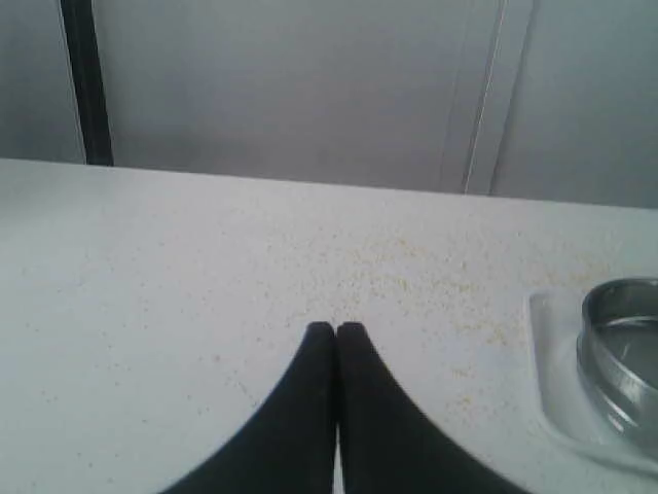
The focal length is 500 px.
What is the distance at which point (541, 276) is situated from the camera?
55.2cm

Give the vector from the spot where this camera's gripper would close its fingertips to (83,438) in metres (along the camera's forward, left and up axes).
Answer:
(0.211, 0.159, -0.107)

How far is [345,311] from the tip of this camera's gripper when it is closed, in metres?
0.36

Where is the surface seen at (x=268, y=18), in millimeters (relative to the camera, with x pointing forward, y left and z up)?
(861, 99, 348)

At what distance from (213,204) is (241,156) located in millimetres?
328

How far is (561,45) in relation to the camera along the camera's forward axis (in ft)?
2.82

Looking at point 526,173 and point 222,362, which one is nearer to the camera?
point 222,362

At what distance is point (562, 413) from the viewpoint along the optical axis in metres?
0.37

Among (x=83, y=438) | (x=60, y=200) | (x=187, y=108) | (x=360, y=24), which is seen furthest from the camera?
(x=187, y=108)

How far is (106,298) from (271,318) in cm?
15.3

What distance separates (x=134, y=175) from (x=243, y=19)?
0.34 metres

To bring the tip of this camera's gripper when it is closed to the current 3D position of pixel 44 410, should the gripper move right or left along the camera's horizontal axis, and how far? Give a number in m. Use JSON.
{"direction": "left", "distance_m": 0.194}

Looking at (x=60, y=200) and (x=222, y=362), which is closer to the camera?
(x=222, y=362)

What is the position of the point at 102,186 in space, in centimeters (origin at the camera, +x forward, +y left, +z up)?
(68.2, 30.1, 5.0)

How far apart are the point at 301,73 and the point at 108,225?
458 millimetres

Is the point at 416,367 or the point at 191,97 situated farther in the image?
the point at 191,97

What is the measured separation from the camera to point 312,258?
21.79 inches

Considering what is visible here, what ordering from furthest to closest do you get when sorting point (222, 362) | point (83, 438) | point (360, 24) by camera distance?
1. point (360, 24)
2. point (222, 362)
3. point (83, 438)

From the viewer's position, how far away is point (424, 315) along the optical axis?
476 millimetres

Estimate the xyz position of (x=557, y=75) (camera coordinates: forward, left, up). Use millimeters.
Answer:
(880, -396, 255)

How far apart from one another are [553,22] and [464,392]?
0.70 metres

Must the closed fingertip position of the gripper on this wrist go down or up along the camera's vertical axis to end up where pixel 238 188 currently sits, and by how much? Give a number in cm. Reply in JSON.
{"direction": "up", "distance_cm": 8.1}

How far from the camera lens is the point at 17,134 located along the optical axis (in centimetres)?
89.4

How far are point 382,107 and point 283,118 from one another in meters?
0.18

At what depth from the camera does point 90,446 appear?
32.6cm

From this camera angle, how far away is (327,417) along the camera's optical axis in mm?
79

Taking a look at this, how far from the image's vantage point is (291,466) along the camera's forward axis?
0.06 m
